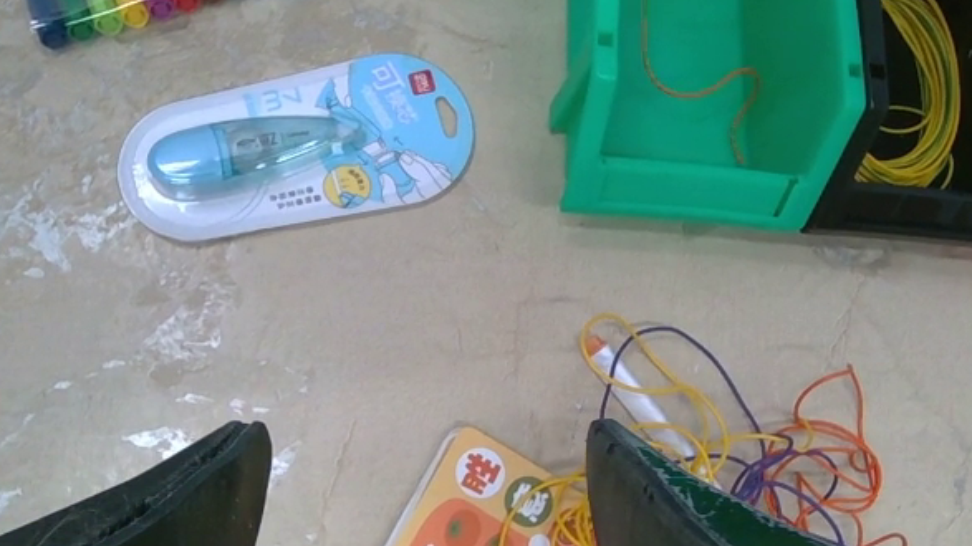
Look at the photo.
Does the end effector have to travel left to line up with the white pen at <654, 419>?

no

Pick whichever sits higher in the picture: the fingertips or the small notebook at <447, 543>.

the fingertips

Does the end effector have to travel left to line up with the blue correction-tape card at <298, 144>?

yes

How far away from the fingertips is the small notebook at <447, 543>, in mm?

roughly 176 mm

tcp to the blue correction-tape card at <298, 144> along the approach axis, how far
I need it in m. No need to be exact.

roughly 0.20 m

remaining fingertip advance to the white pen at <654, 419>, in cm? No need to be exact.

roughly 11 cm

